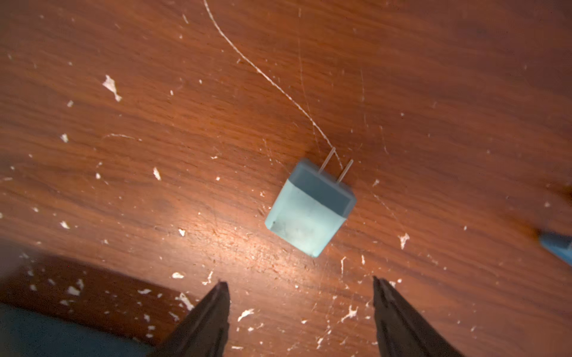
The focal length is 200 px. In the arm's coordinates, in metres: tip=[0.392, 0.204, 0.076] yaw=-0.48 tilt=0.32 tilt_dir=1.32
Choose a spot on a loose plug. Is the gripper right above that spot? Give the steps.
Loose plug: pixel (309, 210)
Spot straight below the gripper: (299, 239)
Gap right in the picture ≈ 0.007 m
Gap up in the picture ≈ 0.030 m
Picture right, in the arm's axes = (cos(yaw), sin(yaw)) = (cos(-0.48), sin(-0.48)) = (0.887, -0.462)
Picture up, in the arm's axes = (-sin(yaw), cos(yaw)) = (0.462, 0.887)
Move = gap right × picture right + gap up × picture up = 0.007 × (0.887, -0.462) + 0.030 × (0.462, 0.887) = (0.020, 0.023) m
New position = tip + move = (0.392, 0.204) + (0.020, 0.023) = (0.412, 0.227) m
Distance to move = √(0.020² + 0.023²) = 0.030 m
Lined up (within 0.02 m)? 0.030 ≥ 0.02, so no
